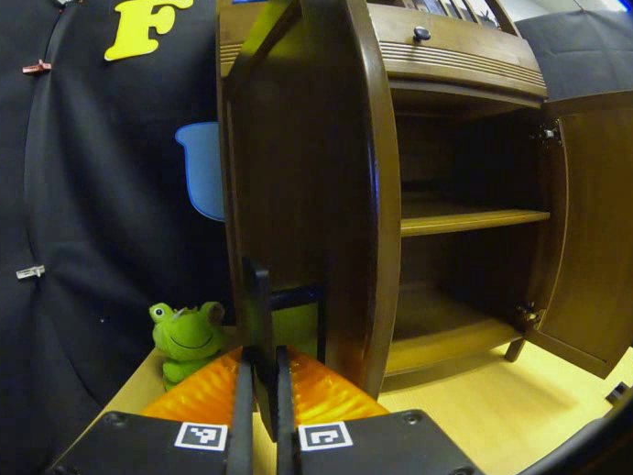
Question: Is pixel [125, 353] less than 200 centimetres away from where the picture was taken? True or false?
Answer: true

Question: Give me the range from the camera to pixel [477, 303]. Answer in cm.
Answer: Approximately 65.5 centimetres.

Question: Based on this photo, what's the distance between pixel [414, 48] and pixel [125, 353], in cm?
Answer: 121.0 centimetres

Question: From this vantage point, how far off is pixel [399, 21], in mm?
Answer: I'd say 306 millimetres.

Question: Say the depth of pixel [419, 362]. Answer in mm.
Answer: I'd estimate 482 millimetres.

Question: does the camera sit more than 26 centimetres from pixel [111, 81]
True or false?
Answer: true

